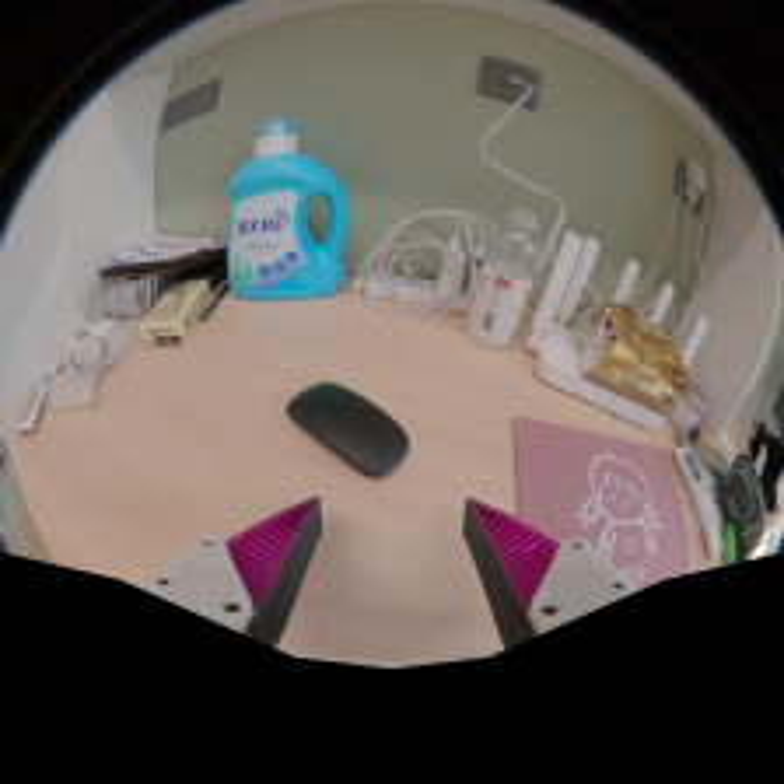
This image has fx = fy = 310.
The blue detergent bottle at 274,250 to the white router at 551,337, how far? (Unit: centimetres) 39.6 centimetres.
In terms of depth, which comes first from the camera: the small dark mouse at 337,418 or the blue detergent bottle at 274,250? The small dark mouse.
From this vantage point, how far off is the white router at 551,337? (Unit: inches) 14.7 inches.
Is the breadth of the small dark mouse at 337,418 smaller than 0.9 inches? No.
